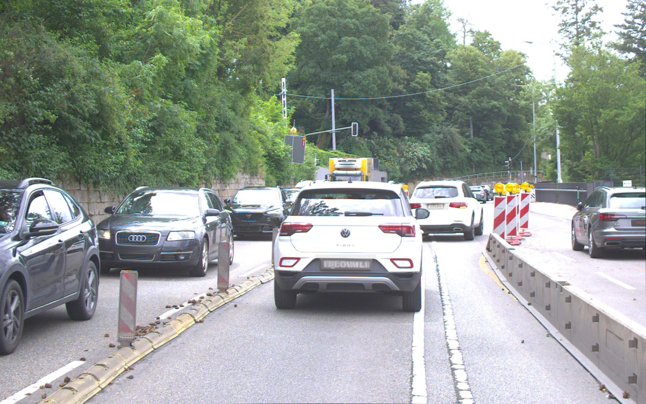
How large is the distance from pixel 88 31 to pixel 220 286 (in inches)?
593

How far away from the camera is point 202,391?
852 centimetres

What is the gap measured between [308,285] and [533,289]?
3.76m

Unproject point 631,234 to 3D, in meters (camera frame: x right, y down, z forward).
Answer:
(6.02, 0.71, 22.31)

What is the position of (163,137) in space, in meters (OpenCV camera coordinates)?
(-4.33, -1.65, 31.69)

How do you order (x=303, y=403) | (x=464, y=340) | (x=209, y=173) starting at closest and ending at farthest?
(x=303, y=403) → (x=464, y=340) → (x=209, y=173)

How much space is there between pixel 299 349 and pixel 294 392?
2242 millimetres

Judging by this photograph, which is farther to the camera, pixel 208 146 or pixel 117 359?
pixel 208 146

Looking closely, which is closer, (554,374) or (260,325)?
(554,374)

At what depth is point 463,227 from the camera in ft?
98.9

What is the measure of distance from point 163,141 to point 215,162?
11.0 meters

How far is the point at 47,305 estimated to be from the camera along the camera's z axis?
10709 millimetres

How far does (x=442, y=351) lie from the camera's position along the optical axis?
1077 cm

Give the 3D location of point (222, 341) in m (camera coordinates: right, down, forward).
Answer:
(-0.96, 1.40, 11.34)

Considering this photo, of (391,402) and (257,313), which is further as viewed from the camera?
(257,313)

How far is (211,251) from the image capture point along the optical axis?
1853cm

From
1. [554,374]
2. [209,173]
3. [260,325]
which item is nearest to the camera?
[554,374]

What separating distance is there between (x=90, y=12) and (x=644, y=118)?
118ft

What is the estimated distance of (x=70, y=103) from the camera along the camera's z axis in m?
22.9

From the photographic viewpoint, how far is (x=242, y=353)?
10.6 meters

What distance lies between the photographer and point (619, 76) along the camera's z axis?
197 ft

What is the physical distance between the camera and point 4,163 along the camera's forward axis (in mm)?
21736

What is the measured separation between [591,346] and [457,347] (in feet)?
4.62
